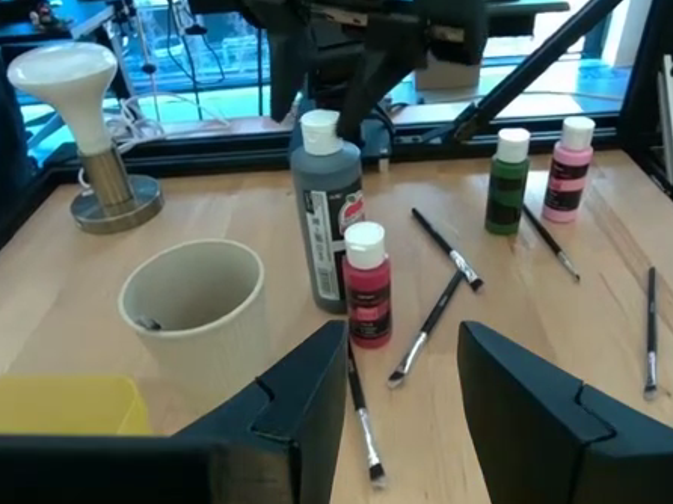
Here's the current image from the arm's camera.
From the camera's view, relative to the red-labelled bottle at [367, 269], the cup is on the left.
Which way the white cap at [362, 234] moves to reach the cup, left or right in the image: left.
